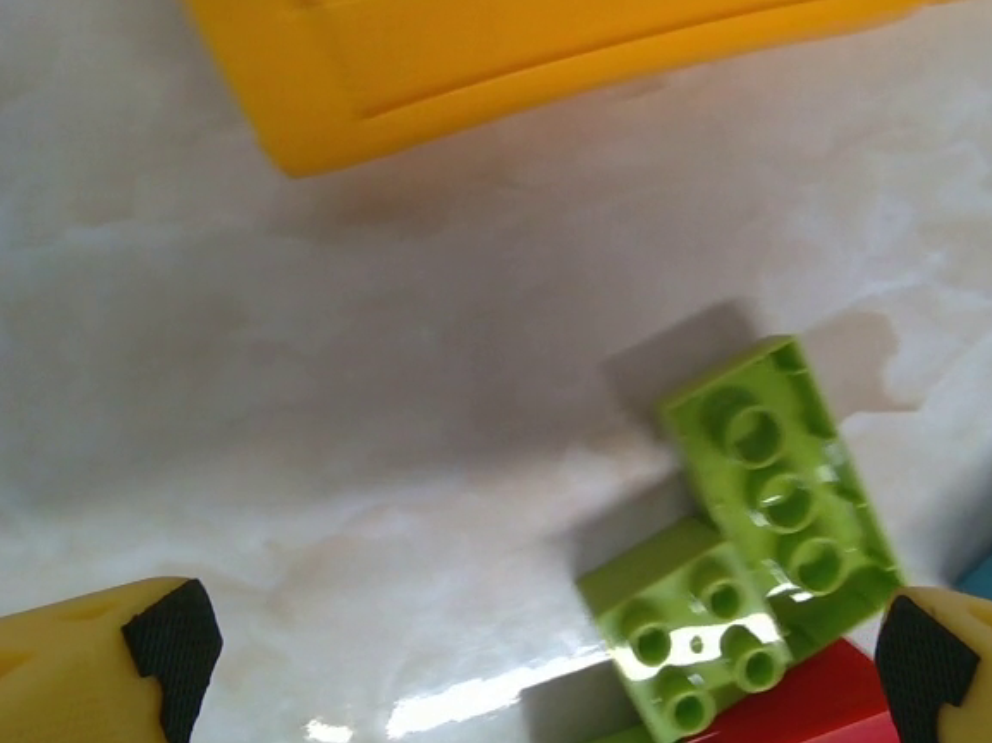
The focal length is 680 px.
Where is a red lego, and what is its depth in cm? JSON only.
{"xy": [822, 724], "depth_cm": 12.9}
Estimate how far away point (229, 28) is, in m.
0.087
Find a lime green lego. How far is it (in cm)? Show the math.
Pixel: (690, 630)
Endpoints: (643, 543), (728, 706)
Size in pixels = sqrt((728 - 643)^2 + (706 - 543)^2) = 184 px
Physical size: about 3.6 cm
Distance = focal length * physical size / size in pixels = 680 * 3.6 / 184 = 13.3 cm
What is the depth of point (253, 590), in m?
0.138
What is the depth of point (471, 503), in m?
0.144
